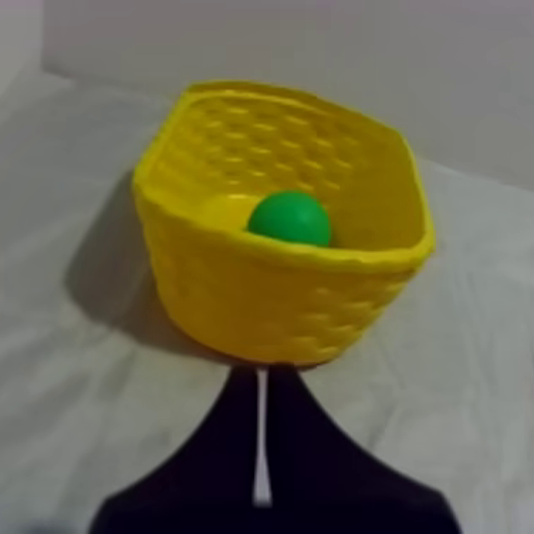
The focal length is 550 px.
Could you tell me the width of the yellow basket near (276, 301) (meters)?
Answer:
0.178 m
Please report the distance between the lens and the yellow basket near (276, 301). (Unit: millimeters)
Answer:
318 mm
